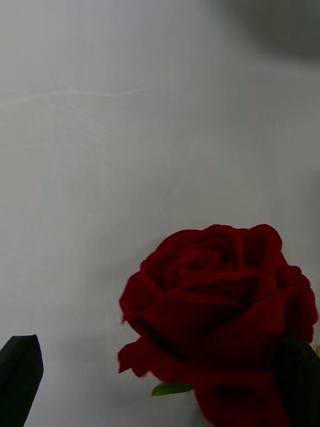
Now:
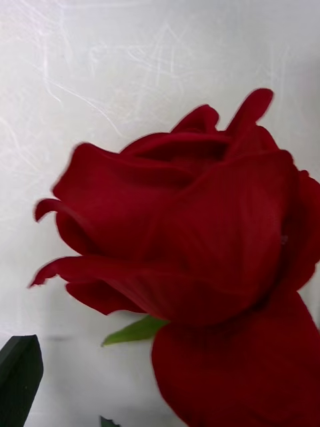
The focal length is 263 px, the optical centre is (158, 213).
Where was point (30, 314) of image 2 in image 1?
[89, 365]
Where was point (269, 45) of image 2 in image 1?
[282, 158]
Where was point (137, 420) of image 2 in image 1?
out of view
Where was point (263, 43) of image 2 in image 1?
[277, 156]
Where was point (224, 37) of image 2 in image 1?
[248, 151]
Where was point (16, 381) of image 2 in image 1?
on the gripper
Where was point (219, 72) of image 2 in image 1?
[243, 178]
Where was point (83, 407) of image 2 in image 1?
out of view
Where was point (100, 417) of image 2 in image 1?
out of view
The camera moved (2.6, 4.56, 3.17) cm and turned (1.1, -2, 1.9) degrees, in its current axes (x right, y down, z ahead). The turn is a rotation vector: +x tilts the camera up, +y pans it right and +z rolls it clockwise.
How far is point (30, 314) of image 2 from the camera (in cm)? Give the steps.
In image 1: (89, 365)
Lens distortion: small
With the camera's turn undone = (89, 365) rotated by (-1.1, 2, -1.9) degrees = (103, 373)
Shift in x = 103 - 30 = 73 px
Pixels from centre = 103 - 158 = -55 px
Depth = (focal length * move right - pixels from centre * move ahead) / shift = (263 * 2.6 - (-55) * 3.17) / 73 = (683.8 - (-174.35)) / 73 = 858.15 / 73 = 11.8 cm
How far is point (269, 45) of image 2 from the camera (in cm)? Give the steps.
In image 1: (282, 158)
Lens distortion: small
With the camera's turn undone = (282, 158) rotated by (-1.1, 2, -1.9) degrees = (291, 158)
Shift in y = 158 - 45 = 113 px
Pixels from centre = 158 - 213 = -55 px
Depth = (focal length * move down - pixels from centre * move ahead) / shift = (263 * 4.56 - (-55) * 3.17) / 113 = (1199.28 - (-174.35)) / 113 = 1373.63 / 113 = 12.2 cm
